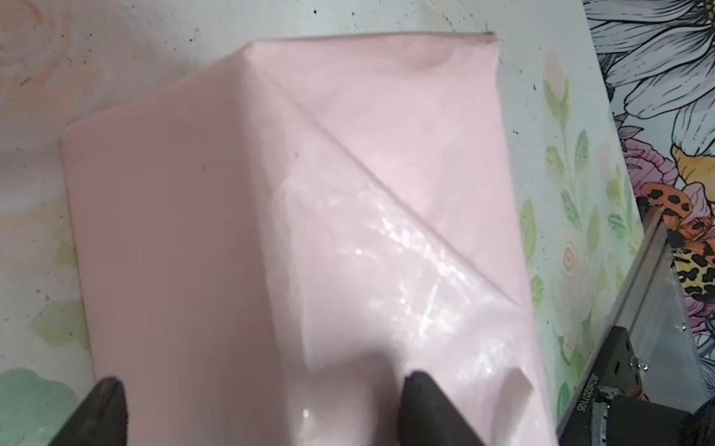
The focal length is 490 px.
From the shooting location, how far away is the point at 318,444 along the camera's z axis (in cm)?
8.8

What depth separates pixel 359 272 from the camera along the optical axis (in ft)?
0.306

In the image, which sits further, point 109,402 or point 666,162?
point 666,162

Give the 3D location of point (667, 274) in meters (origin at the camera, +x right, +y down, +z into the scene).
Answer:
(0.369, 0.049, 0.707)

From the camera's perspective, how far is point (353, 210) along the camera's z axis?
92 millimetres

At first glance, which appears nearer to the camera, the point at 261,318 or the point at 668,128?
the point at 261,318

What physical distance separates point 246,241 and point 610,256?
0.558 m

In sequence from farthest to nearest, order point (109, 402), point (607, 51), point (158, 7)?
point (607, 51)
point (158, 7)
point (109, 402)

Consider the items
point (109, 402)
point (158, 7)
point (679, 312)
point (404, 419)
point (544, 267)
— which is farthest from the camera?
point (679, 312)

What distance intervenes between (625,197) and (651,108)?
0.122 m

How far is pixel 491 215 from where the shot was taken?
0.127m

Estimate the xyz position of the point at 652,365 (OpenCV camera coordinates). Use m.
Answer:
(0.309, 0.135, 0.640)

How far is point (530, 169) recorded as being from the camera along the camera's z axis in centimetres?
45.1

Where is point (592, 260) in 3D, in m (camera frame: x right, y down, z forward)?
(0.219, 0.028, 0.537)

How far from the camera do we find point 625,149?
695mm

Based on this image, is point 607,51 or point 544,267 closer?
point 544,267

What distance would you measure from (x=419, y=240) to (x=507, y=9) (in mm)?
393

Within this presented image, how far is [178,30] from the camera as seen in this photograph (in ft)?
0.657

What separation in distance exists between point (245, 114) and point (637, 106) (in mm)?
693

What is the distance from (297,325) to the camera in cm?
8.4

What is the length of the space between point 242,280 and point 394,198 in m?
0.033

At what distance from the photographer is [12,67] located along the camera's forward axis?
152 mm
